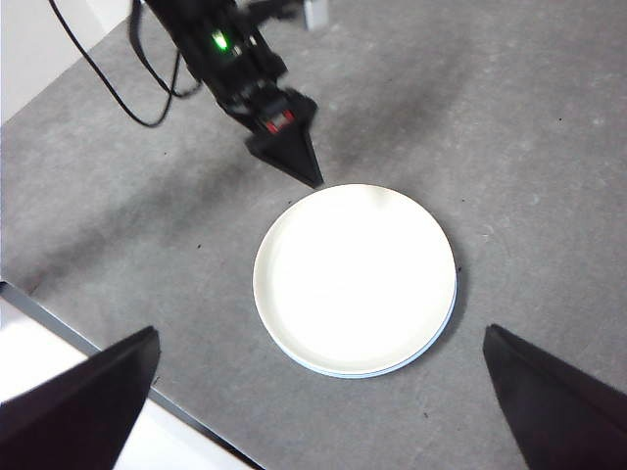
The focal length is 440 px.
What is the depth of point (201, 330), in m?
0.47
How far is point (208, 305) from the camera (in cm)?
48.5
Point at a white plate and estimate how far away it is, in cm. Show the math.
Pixel: (353, 275)
Edge pixels: (253, 281), (457, 281)
Apparent size = 457 - 253 = 204 px
Actual size ~ 20.7 cm
Distance from the camera = focal length * actual size / apparent size = 440 * 20.7 / 204 = 44.6 cm
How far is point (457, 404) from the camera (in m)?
0.39
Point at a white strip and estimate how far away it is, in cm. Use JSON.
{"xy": [29, 358], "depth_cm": 49.0}
